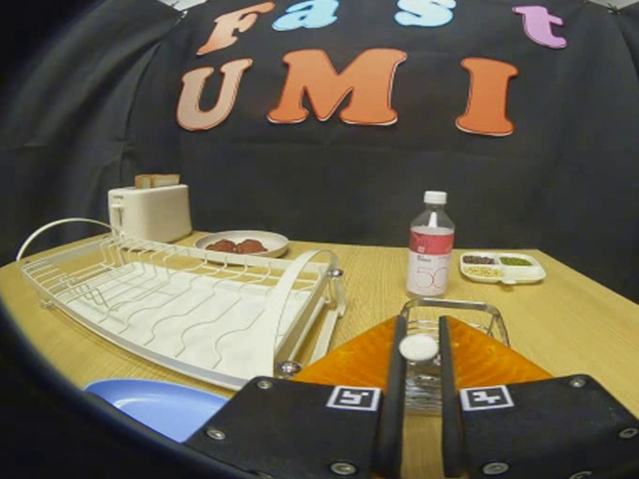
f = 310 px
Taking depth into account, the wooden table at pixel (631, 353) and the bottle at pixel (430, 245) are 32 centimetres apart.
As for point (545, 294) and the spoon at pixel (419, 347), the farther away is point (545, 294).
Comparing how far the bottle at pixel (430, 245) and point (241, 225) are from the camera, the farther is point (241, 225).
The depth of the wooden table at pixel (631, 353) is 19 centimetres.
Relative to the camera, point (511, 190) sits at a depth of 67 centimetres.
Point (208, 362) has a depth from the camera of 27 centimetres.
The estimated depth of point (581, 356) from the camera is 22 centimetres.
